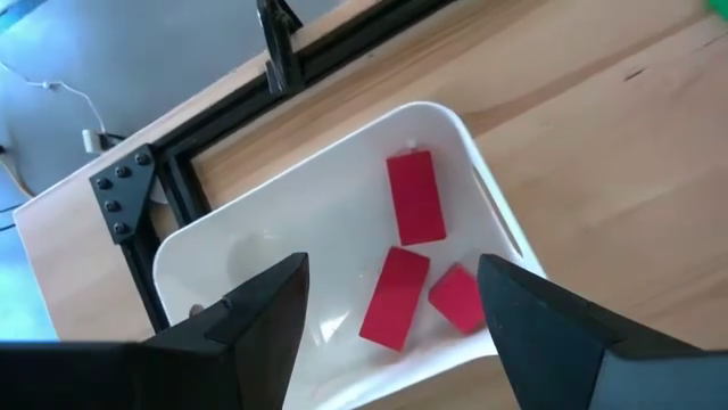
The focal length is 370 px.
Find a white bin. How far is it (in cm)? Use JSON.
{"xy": [320, 211], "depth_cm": 27.9}
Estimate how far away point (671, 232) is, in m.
0.235
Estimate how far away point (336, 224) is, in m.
0.277
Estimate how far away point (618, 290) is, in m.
0.240
